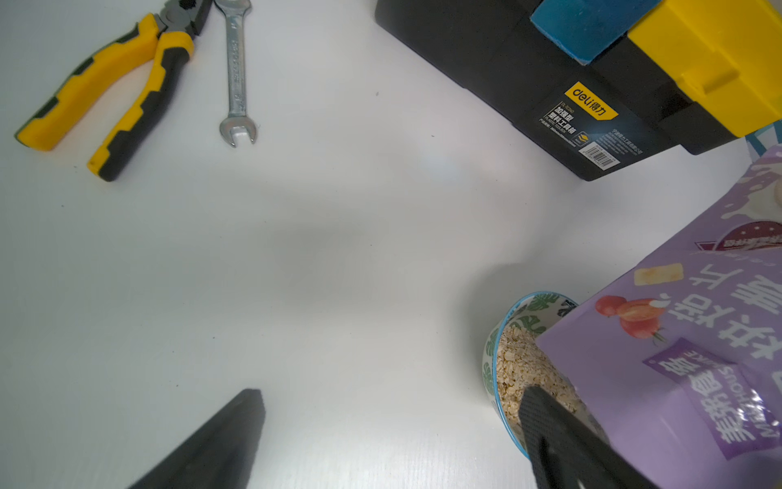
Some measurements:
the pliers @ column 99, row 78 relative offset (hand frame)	Left: 20 cm, then up: 10 cm, then forward: 16 cm
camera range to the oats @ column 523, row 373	23 cm
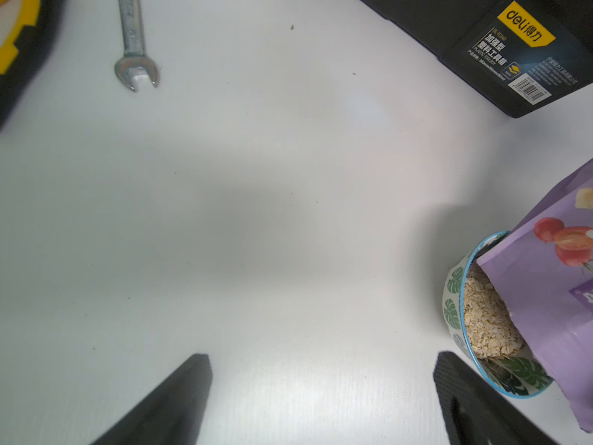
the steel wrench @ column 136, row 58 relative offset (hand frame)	Left: 14 cm, then up: 11 cm, then forward: 15 cm
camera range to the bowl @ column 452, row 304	21 cm
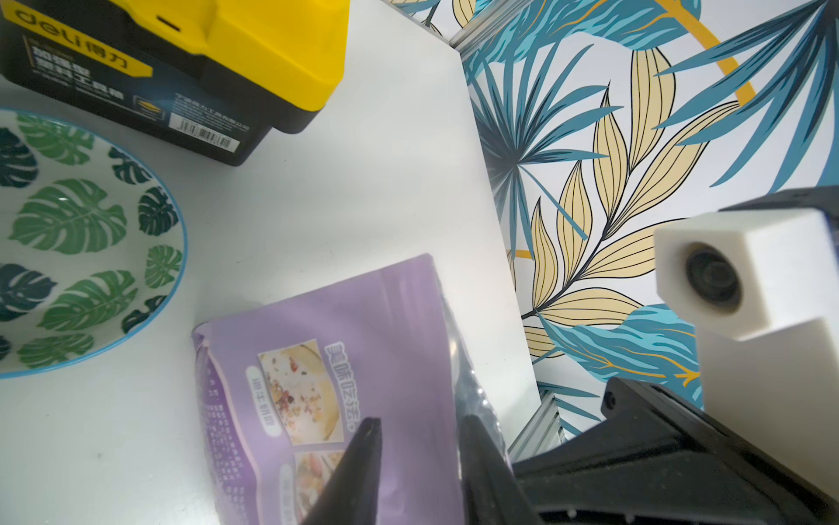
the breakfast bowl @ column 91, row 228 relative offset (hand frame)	Left: 21 cm, then up: 2 cm, then forward: 12 cm
